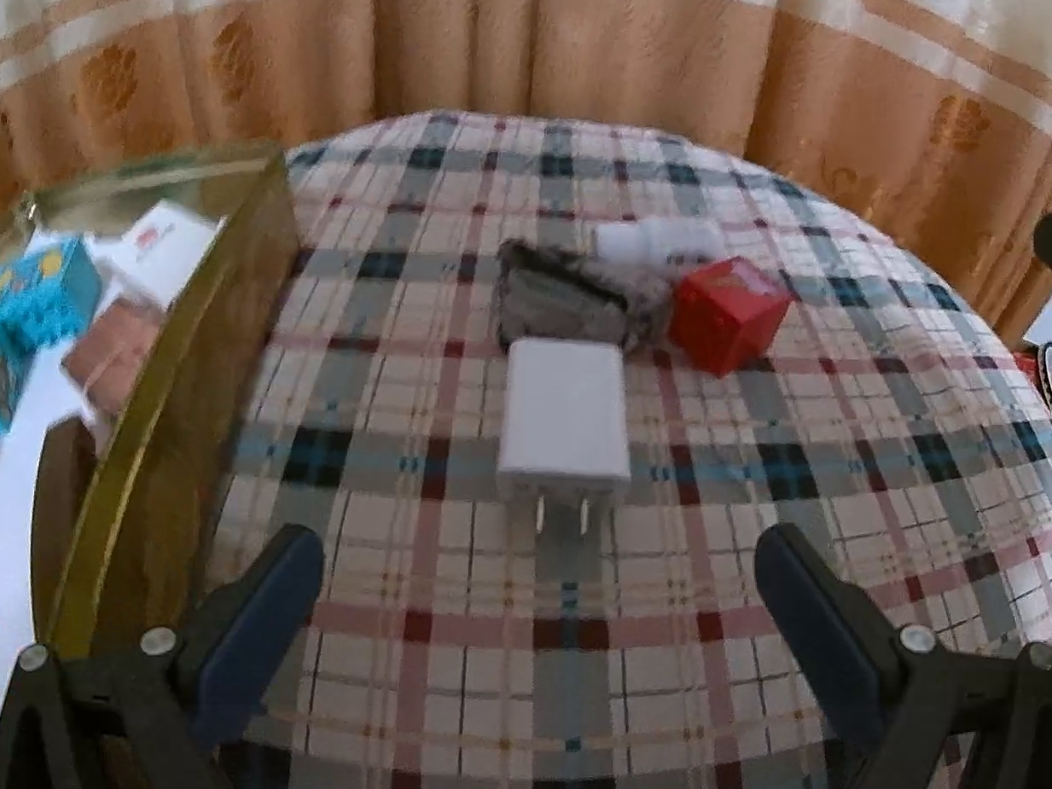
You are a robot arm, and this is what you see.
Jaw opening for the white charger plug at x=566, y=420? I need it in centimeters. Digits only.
3.7
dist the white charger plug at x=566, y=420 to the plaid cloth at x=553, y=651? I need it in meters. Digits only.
0.066
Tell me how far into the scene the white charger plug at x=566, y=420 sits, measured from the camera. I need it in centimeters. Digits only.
15.3
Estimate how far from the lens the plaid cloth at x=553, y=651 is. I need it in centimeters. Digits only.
12.8
